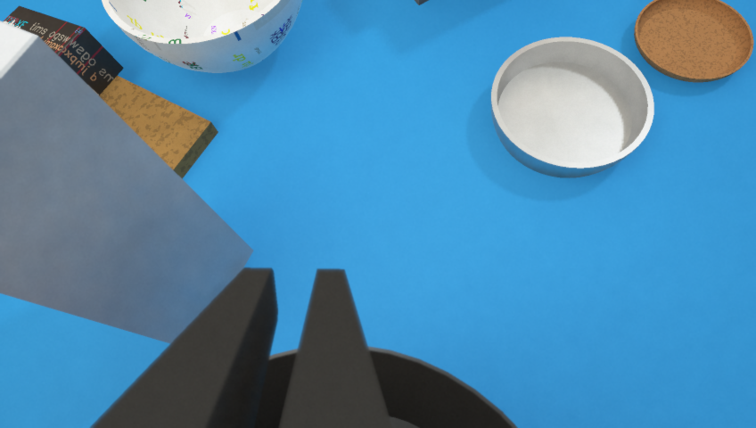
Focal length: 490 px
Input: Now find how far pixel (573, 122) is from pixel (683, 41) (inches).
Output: 4.1
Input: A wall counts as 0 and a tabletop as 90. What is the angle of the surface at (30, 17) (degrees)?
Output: 79
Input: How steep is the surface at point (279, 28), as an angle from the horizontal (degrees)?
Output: 74
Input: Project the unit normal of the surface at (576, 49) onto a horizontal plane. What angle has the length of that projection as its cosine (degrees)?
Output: 7
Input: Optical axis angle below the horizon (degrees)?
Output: 67
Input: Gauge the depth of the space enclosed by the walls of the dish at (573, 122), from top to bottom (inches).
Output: 0.7
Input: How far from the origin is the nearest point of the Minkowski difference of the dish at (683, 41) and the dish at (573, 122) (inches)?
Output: 0.9
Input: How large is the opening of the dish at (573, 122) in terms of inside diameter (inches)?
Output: 3.6
